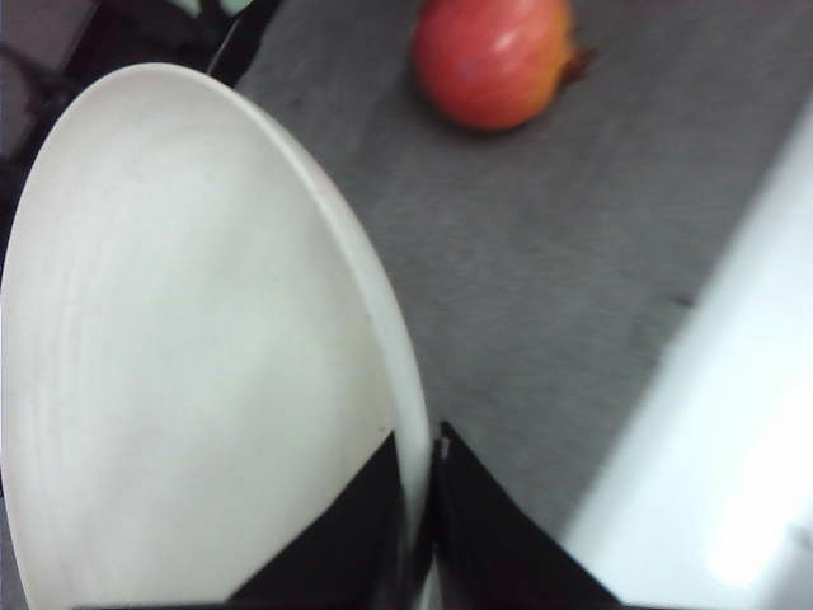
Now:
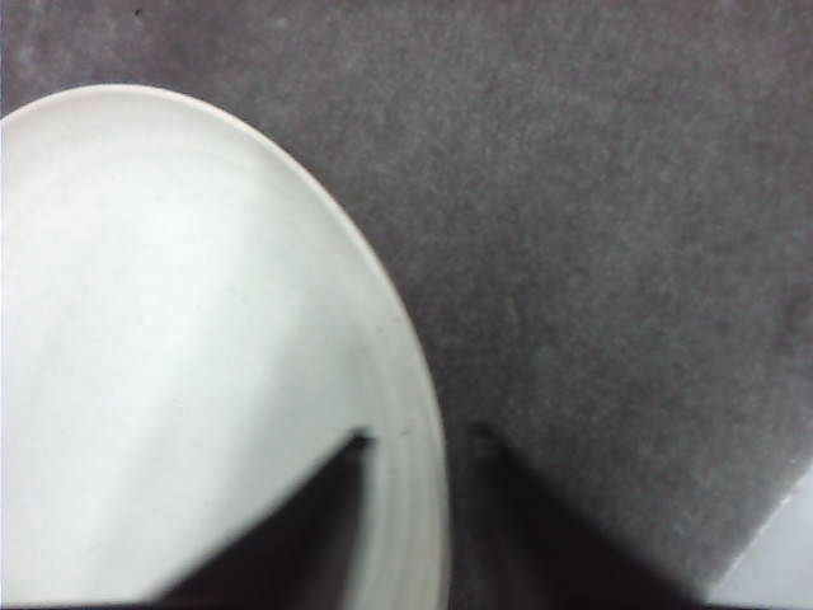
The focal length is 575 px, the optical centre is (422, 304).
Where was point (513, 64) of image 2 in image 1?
[524, 230]
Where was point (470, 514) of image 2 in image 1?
on the gripper
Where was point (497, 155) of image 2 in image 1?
[517, 267]
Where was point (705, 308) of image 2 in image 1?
[602, 332]
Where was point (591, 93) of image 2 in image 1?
[557, 245]
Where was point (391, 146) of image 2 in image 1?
[468, 260]
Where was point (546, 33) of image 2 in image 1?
[538, 219]
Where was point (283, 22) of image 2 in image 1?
[413, 199]
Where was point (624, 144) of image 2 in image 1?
[570, 266]
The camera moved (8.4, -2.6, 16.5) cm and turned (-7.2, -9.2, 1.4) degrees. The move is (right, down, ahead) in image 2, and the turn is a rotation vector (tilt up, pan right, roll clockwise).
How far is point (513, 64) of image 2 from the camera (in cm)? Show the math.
Match in image 1: (524, 230)
Lens distortion: small
Corrected for the turn = (524, 230) rotated by (7.2, 9.2, -1.4) degrees = (624, 146)
Shift in x = 624 − 513 = 111 px
Pixels from centre = 624 − 422 = 202 px
Depth = (focal length × move right − pixels from centre × move ahead) ÷ shift = (575 × 8.4 − 202 × 16.5) ÷ 111 = (4830 − 3333) ÷ 111 = 1497 ÷ 111 = 13.5 cm
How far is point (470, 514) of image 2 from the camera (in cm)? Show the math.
Match in image 1: it moves with the camera, so can't triangulate
Depth ≈ 13.4 cm
